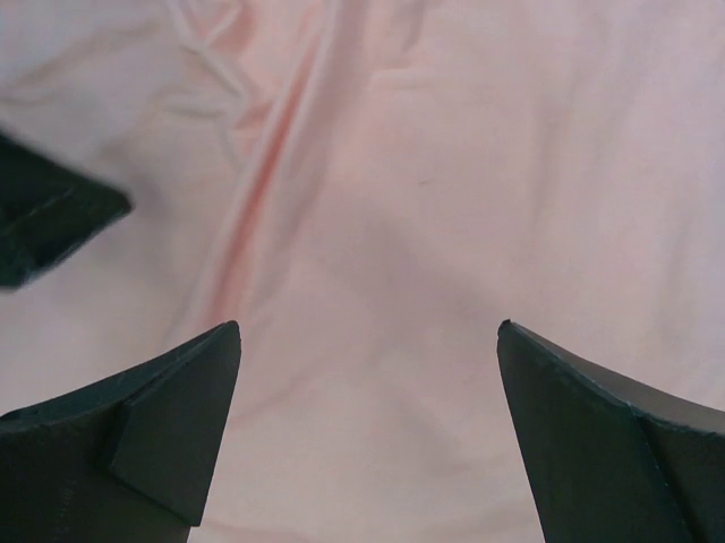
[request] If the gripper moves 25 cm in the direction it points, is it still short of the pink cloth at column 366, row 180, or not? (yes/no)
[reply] No.
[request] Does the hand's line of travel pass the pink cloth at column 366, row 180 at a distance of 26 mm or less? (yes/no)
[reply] No.
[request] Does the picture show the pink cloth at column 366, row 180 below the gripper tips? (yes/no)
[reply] No.
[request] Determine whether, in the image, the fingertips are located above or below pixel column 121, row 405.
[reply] Above.
